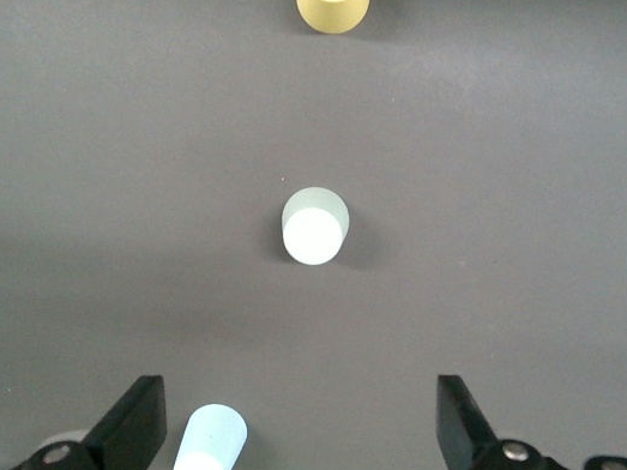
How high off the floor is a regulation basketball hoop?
A regulation basketball hoop is 10 feet, or about 3.05 metres, above the floor.
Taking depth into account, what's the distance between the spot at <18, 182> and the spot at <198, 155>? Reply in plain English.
Approximately 212 mm.
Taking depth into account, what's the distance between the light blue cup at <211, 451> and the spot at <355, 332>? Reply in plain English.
Approximately 208 mm.
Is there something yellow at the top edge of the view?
Yes, there is.
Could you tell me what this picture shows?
A camera on a gripper looks at a plain grey surface with a few pastel-coloured cylindrical objects on it, and the gripper's black fingers show at the bottom.
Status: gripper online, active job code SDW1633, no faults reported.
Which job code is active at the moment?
The active job code is SDW1633.
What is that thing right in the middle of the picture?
It's a pale, whitish cylinder-shaped object with a bright white end.
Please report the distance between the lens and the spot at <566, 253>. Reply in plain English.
Its depth is about 529 mm.
